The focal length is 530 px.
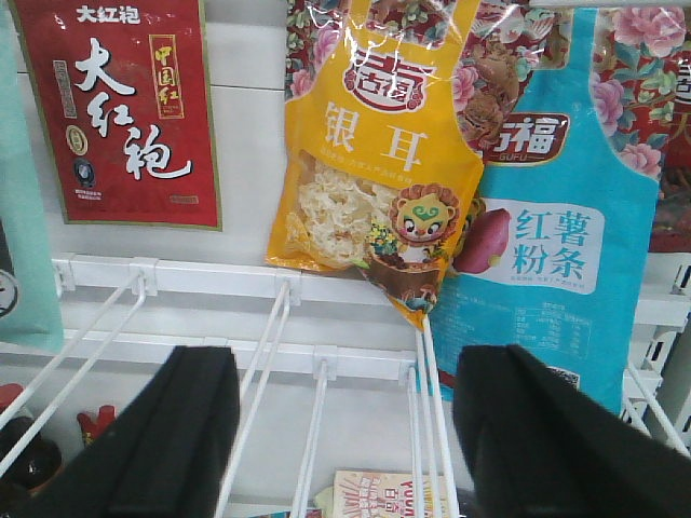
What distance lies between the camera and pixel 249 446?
68.8cm

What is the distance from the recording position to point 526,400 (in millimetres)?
95

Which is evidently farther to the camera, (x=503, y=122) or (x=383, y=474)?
(x=383, y=474)

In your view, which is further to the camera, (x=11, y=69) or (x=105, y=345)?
(x=105, y=345)

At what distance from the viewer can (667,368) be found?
62.5cm

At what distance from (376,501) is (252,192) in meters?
0.406

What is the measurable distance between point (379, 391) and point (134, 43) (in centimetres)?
44.4

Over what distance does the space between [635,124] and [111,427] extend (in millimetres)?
377

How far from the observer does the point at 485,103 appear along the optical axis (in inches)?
15.24

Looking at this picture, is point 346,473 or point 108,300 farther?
point 346,473

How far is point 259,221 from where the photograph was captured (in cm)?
54.1

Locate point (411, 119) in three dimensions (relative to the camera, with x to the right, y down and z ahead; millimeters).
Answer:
(50, -96, 400)

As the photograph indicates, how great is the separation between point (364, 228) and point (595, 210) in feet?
0.585

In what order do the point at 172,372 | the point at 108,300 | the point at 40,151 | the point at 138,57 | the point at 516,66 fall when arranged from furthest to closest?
1. the point at 108,300
2. the point at 40,151
3. the point at 138,57
4. the point at 516,66
5. the point at 172,372

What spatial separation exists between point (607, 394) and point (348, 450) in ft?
1.138

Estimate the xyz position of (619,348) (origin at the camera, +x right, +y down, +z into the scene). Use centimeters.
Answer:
(21.5, 7.9, 42.4)

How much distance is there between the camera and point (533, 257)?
42.7 centimetres

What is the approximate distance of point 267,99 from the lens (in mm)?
486

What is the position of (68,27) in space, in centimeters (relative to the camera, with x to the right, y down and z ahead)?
(-21.5, -17.2, 41.8)

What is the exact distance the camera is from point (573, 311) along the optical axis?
1.404 feet

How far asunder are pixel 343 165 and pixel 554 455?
368 millimetres

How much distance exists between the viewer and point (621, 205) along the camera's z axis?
1.257ft

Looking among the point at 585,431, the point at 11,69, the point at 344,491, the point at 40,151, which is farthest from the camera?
the point at 344,491
